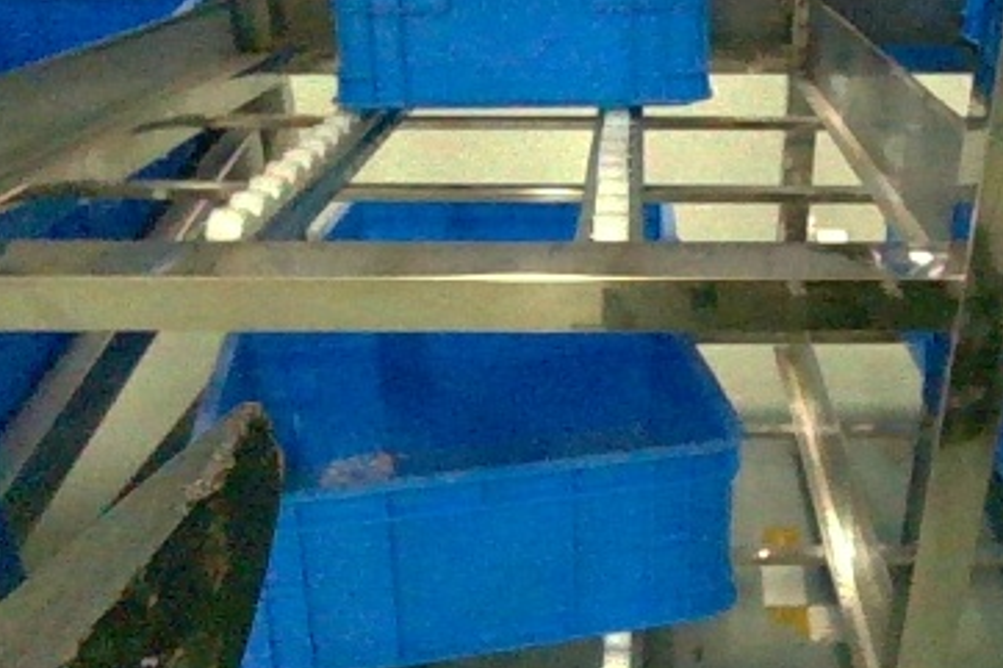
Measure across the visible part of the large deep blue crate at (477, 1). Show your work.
Real span ≈ 29.9 cm
Opposite edges: (336, 1), (707, 1)
Span in pixels = 707 - 336 = 371 px
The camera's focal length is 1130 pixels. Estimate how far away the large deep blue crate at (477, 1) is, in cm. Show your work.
Depth = focal length × real span / span in pixels = 1130 × 29.9 / 371 = 91.1 cm
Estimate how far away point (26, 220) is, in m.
0.835
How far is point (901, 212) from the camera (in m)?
0.822
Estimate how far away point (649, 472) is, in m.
0.867
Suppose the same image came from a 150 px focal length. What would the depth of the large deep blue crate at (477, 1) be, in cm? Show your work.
Depth = focal length × real span / span in pixels = 150 × 29.9 / 371 = 12.1 cm
